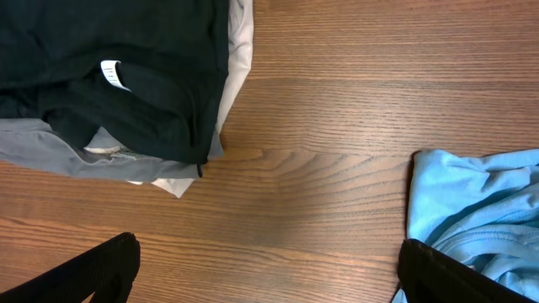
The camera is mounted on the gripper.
Determine how far the end effector tips are from the black garment @ <165, 36>. In metres, please. Round it. 0.23 m
Teleop check — nudging the hand 0.2 m forward, would it still be short of the blue cloth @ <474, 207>? Write 1 for yes and 0 for no. 0
For the blue cloth, what's the left/right correction for the gripper in metres? Round it. 0.22 m to the right
